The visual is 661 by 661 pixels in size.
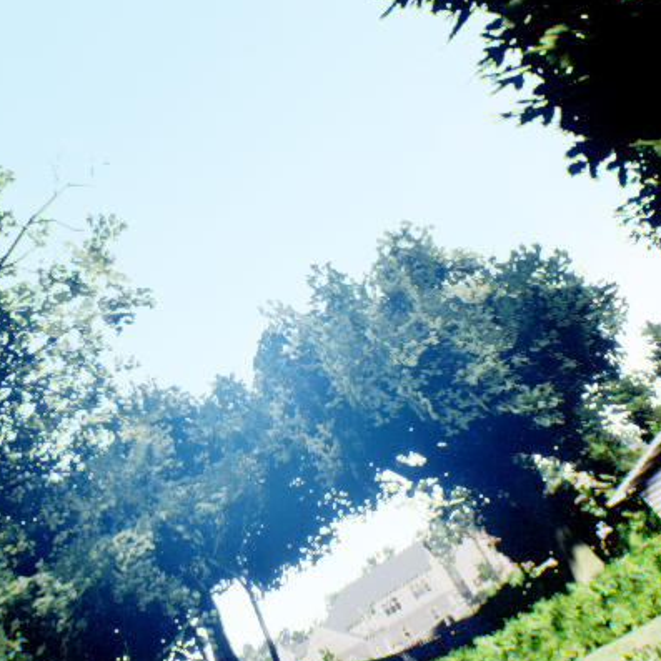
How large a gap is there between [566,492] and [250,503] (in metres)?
30.3

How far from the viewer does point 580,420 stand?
41.2 m

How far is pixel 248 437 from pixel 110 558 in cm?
2072

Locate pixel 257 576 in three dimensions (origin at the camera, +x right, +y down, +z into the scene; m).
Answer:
(-6.82, 22.47, 47.66)

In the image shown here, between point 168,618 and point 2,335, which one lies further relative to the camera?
point 168,618

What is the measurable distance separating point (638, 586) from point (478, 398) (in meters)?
10.1

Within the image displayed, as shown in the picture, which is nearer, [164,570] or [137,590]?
[137,590]

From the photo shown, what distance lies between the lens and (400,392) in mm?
27053

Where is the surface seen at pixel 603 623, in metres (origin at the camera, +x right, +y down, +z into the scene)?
(9.62, 10.51, 20.16)

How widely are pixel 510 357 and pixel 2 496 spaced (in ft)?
84.9

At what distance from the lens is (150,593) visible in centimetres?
3139

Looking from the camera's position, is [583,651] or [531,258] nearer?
[583,651]

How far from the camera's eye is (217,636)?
1828 inches

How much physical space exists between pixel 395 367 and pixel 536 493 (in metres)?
14.1

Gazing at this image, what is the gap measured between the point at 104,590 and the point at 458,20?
3233 centimetres

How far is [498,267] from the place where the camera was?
33.6 metres

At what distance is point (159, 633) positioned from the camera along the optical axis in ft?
111

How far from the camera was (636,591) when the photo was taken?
770 inches

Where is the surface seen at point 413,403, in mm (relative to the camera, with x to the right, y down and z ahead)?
(3765, 3469, 25540)

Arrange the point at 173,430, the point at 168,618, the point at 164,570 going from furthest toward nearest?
the point at 173,430 → the point at 164,570 → the point at 168,618

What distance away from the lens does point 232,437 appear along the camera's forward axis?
52772 millimetres

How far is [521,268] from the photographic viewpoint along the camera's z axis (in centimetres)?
3229

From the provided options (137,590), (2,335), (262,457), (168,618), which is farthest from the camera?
(262,457)
